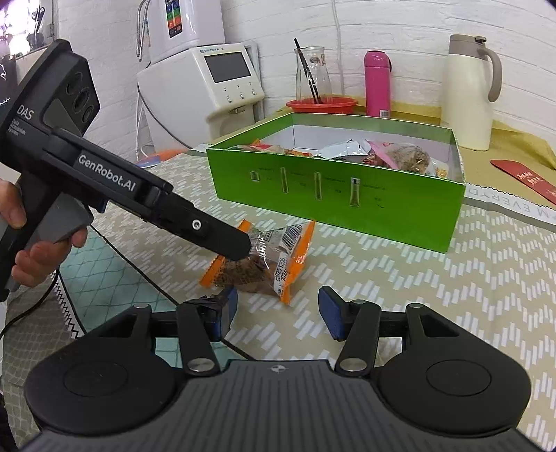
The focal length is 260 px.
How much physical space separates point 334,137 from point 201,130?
49.7cm

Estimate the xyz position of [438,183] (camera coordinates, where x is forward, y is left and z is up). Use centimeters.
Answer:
(17.2, -12.3, 3.3)

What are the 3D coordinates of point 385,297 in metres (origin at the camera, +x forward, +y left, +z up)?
(0.175, -0.079, -0.053)

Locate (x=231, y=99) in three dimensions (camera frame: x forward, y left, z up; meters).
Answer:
(0.701, 0.141, 0.379)

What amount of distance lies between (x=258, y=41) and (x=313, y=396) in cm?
94.5

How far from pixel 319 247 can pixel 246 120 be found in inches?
29.30

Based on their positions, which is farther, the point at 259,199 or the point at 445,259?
the point at 259,199

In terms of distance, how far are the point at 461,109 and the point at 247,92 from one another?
0.62 metres

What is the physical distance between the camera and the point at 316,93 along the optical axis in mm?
599

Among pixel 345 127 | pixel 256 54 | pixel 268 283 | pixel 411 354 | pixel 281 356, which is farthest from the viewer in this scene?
pixel 256 54

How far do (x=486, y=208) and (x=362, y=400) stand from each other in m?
0.32

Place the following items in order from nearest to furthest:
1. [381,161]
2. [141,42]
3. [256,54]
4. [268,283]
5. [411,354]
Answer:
[411,354]
[268,283]
[381,161]
[141,42]
[256,54]

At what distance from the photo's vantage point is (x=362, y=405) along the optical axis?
0.04 meters

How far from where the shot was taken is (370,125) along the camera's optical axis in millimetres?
371

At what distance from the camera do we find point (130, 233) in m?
0.29

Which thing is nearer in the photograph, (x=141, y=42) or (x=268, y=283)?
(x=268, y=283)

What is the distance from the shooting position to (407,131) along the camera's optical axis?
0.34m

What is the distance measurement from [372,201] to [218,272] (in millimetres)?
142

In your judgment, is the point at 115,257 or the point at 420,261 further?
the point at 115,257

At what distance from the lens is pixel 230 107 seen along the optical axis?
2.314 ft

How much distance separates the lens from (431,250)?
0.21m

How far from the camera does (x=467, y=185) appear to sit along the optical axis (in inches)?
11.62

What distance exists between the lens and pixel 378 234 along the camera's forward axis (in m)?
0.23
